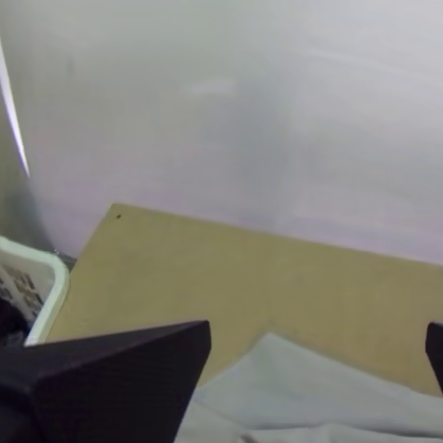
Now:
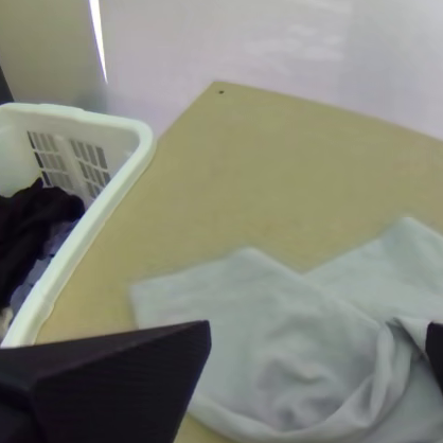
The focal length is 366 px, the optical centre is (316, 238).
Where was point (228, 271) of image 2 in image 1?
hidden
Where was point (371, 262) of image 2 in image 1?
[238, 379]
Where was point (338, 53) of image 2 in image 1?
[221, 163]
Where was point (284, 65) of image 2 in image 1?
[177, 174]
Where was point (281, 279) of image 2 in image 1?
hidden
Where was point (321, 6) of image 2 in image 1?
[200, 122]
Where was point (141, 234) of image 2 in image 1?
hidden
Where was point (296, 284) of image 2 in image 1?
hidden
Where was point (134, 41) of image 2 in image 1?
[49, 151]
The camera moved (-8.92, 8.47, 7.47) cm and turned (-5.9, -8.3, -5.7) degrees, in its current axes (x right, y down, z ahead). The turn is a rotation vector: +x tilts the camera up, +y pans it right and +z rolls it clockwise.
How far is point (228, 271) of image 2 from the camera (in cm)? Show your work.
Same point in image 1: hidden, so can't triangulate
Depth by eye: about 29.3 cm
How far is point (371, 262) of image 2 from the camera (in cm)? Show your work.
Same point in image 1: (238, 379)
Lens distortion: too large to triangulate
Depth by eye: about 31.3 cm
